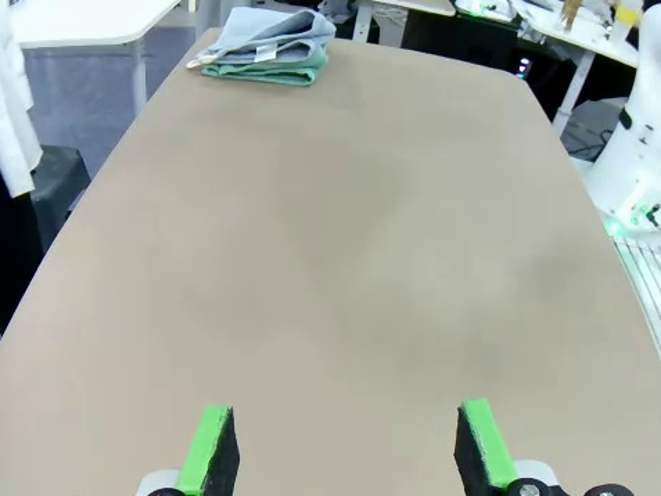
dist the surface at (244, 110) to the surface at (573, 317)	47 cm
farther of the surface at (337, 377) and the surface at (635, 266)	the surface at (635, 266)
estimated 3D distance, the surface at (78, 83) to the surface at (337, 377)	272 cm
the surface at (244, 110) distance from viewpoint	64 cm
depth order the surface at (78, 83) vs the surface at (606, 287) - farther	the surface at (78, 83)
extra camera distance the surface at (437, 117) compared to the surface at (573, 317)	25 cm
